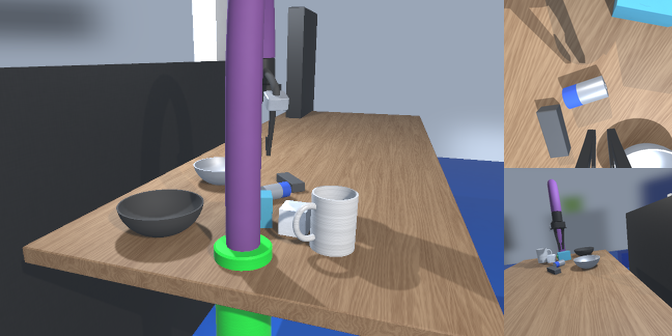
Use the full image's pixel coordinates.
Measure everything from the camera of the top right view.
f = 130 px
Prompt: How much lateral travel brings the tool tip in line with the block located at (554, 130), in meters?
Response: left by 0.073 meters

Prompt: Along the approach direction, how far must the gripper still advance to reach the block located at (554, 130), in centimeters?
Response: approximately 7.2 centimeters

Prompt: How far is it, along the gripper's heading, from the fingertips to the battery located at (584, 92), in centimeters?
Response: approximately 6.2 centimeters

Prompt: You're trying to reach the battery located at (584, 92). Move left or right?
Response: left

